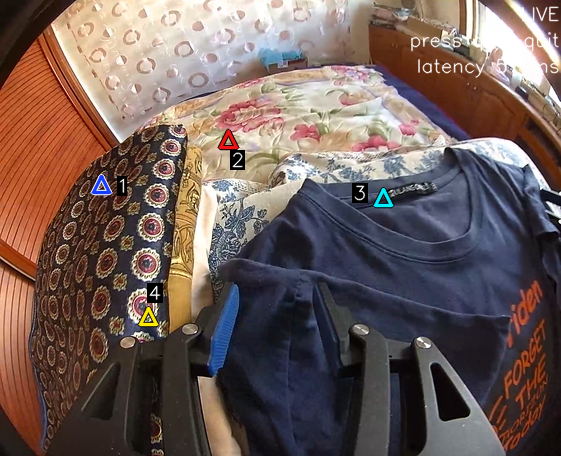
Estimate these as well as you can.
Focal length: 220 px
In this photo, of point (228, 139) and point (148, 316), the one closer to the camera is point (148, 316).
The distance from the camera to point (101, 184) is 11.9 cm.
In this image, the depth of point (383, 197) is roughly 15.8 cm.
